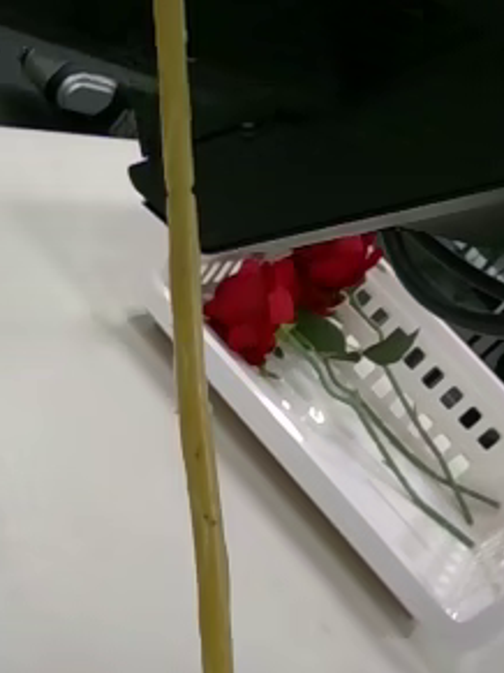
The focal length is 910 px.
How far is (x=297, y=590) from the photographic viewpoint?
57.6cm

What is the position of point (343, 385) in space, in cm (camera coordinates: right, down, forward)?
(8.3, 4.4, 83.2)

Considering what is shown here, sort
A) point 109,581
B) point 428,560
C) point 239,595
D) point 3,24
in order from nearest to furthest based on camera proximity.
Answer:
point 3,24
point 109,581
point 239,595
point 428,560

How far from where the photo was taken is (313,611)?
0.572 metres

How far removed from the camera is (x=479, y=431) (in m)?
0.849

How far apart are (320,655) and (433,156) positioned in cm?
46.8

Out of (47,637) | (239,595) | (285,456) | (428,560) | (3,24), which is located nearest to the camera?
(3,24)

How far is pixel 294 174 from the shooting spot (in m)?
0.143

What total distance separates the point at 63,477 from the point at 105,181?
411mm

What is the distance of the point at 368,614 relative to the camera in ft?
2.021

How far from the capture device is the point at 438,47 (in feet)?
0.407

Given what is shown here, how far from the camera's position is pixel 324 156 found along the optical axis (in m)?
0.138

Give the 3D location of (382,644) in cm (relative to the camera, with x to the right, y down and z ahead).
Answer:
(8.5, 20.1, 60.1)

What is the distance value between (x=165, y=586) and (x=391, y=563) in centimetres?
19.1

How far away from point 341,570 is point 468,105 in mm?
546

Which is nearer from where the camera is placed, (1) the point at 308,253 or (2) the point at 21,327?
(2) the point at 21,327

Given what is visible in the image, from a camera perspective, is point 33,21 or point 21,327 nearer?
point 33,21

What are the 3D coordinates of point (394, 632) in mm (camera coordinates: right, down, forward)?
(96, 201, 623)

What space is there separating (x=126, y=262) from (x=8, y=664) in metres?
0.417

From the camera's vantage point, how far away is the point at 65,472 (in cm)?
50.2

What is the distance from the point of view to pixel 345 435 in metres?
0.771

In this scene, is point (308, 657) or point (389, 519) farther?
point (389, 519)

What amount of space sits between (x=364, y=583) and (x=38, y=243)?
339 millimetres
